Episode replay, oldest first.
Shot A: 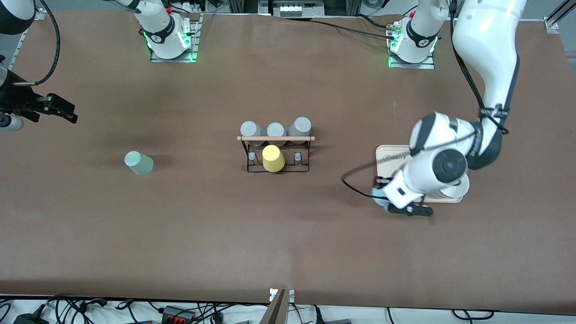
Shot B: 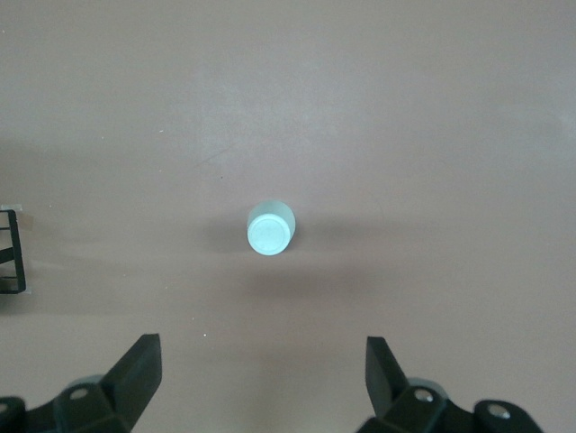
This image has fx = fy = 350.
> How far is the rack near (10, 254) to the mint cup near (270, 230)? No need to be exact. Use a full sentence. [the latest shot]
The mint cup near (270, 230) lies at a distance from the rack near (10, 254) of about 41 cm.
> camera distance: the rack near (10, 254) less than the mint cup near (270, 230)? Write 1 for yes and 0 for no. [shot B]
0
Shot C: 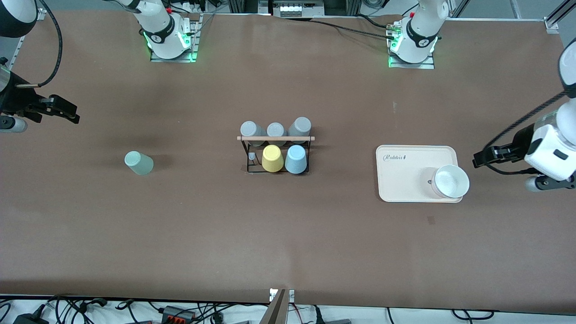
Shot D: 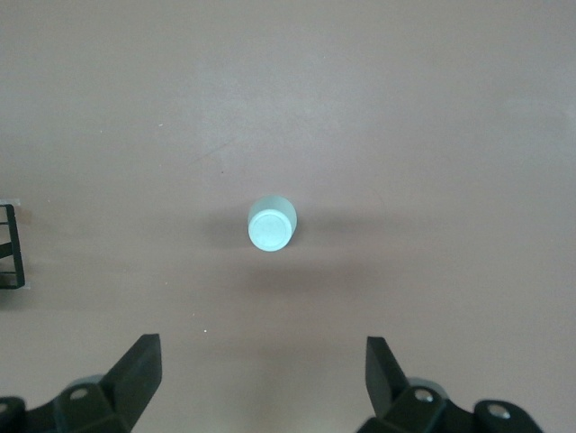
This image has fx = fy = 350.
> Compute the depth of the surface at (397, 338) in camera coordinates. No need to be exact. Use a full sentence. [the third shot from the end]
The surface at (397, 338) lies at roughly 57 cm from the camera.
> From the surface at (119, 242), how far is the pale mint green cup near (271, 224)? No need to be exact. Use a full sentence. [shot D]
The surface at (119, 242) and the pale mint green cup near (271, 224) are 26 cm apart.
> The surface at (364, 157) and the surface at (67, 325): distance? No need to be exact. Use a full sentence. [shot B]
distance from the surface at (364, 157) to the surface at (67, 325) is roughly 55 cm
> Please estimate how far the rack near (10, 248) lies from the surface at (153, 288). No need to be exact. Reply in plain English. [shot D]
Straight-line distance, the rack near (10, 248) to the surface at (153, 288): 22 cm.
